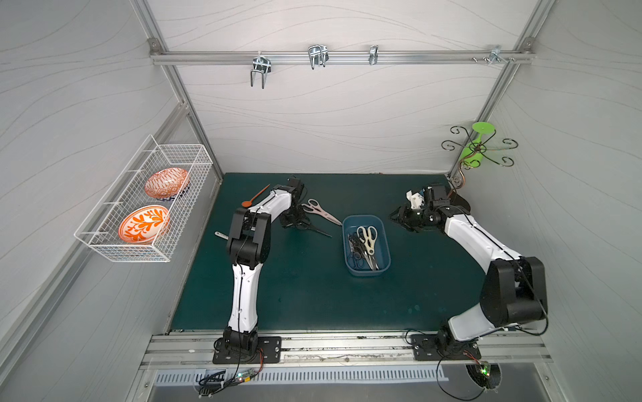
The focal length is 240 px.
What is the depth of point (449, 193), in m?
1.088
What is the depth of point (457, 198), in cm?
111.3
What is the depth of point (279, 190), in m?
0.785
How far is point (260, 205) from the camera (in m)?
0.659
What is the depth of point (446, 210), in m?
0.651
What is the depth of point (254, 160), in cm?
121.2
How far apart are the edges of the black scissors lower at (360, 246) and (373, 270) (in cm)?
10.1
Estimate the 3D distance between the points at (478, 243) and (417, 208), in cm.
30.0
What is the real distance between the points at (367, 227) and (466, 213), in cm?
43.0
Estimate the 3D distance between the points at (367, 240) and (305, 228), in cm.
26.1
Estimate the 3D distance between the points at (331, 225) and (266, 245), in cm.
47.3
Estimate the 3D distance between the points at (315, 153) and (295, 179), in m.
0.331
